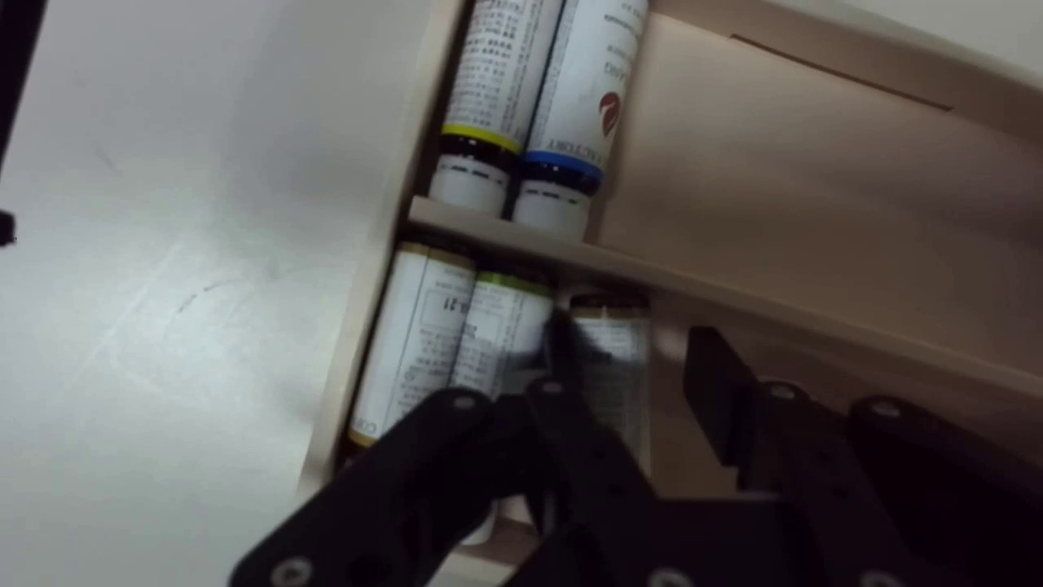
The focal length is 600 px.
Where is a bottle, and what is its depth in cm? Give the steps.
Position in the image: (559, 164)
Endpoints: (538, 101), (618, 122)
Size in pixels = √((618 − 538)² + (122 − 101)²) = 83 px
True size ≈ 2.2 cm
Distance from the camera = focal length × true size / size in pixels = 600 × 2.2 / 83 = 15.9 cm
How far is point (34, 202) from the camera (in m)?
0.169
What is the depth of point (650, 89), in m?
0.184
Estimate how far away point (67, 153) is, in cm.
17.0
